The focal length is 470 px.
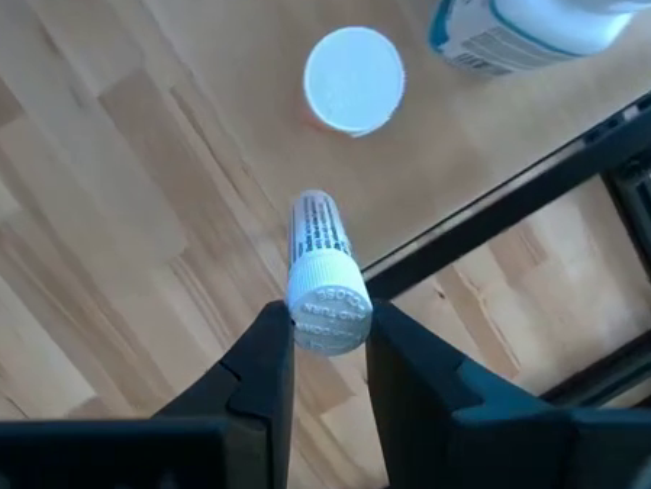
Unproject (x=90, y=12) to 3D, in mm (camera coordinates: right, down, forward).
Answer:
(-151, -149, 287)

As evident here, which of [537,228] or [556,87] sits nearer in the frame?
[556,87]

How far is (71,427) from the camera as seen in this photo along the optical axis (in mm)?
34

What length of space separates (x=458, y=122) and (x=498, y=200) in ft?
0.134

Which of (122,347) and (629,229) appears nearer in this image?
(122,347)

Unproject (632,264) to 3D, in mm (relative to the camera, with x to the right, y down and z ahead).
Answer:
(238, 16, 384)

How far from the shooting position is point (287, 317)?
0.314 feet

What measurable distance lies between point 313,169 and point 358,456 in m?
0.288

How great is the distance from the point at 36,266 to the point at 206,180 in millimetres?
136

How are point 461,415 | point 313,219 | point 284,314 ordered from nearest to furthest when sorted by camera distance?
1. point 461,415
2. point 284,314
3. point 313,219

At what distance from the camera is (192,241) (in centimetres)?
32.9

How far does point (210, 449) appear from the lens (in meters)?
0.035

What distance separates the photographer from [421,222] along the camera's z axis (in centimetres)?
19.6

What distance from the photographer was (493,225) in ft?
0.544

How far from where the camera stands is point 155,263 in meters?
0.328

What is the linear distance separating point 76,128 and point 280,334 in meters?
0.283

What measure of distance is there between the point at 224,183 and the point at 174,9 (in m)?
0.165

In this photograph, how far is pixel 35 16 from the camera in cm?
28.2

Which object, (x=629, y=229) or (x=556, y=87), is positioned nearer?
(x=556, y=87)

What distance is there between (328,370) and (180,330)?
0.385 ft

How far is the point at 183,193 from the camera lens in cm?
32.1

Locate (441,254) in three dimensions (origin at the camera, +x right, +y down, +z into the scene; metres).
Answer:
(0.040, 0.003, 0.166)

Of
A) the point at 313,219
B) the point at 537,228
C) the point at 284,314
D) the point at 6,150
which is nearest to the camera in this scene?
the point at 284,314
